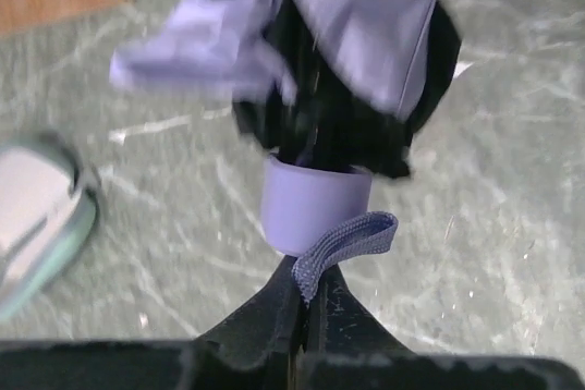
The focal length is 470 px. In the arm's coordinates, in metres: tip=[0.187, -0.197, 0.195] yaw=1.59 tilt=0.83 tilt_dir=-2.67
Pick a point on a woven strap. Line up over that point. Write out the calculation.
Woven strap: at (349, 244)
Spot straight below the gripper: (446, 192)
Error right in the image ≈ 0.017 m (measured in the arm's xy plane; from this camera angle, the point appears left of the landing spot)
Error up in the image ≈ 0.010 m (measured in the arm's xy plane; from this camera angle, the point appears below the landing spot)
Image right, in the arm's axes = (cos(yaw), sin(yaw)) = (cos(1.59), sin(1.59)) = (-0.019, 1.000)
Image up, in the arm's axes = (-sin(yaw), cos(yaw)) = (-1.000, -0.019)
Move = error right × image right + error up × image up = 0.017 × (-0.019, 1.000) + 0.010 × (-1.000, -0.019) = (-0.010, 0.017) m
Target = tip + move = (0.187, -0.197) + (-0.010, 0.017) = (0.177, -0.180) m
Length of the move = √((-0.010)² + 0.017²) = 0.01972 m
Lined up before moving (within 0.02 m)? 0.01972 < 0.02, so yes
